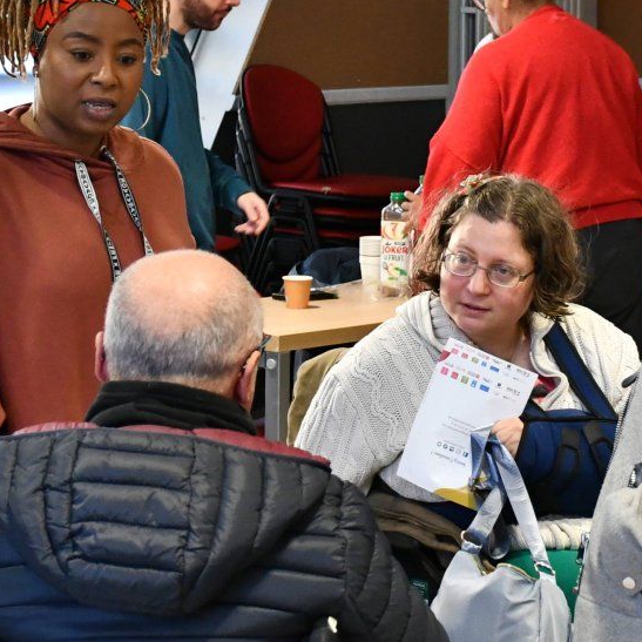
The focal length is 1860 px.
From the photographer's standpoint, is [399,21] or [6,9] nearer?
[6,9]

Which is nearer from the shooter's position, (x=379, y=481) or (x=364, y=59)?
(x=379, y=481)

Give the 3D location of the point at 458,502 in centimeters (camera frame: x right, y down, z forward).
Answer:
(21, 28, 288)

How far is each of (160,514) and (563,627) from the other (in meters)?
0.96

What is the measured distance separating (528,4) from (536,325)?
6.40 ft

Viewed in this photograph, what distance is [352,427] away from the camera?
298 centimetres

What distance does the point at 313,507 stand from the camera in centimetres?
189

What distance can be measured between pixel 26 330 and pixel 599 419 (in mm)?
941

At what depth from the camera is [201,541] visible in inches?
71.5

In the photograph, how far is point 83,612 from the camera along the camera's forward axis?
6.13 feet

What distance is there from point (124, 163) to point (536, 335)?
769 mm

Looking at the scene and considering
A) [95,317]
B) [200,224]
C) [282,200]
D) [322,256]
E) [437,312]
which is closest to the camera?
[95,317]

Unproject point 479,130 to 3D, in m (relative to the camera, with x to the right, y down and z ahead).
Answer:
(0.40, -0.48, 4.67)

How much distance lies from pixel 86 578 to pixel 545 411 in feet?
4.23

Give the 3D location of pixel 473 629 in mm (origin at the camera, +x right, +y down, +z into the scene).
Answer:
(212, 429, 2600)

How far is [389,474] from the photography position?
297 cm

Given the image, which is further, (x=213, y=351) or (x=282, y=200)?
(x=282, y=200)

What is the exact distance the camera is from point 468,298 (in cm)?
302

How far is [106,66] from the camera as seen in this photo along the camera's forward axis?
2.59 meters

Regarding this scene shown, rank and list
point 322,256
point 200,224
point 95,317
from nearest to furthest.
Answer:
point 95,317 → point 200,224 → point 322,256

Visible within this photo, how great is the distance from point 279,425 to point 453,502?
164 cm

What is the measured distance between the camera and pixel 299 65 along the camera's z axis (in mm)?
8417

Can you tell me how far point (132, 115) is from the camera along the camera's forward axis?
4261 millimetres
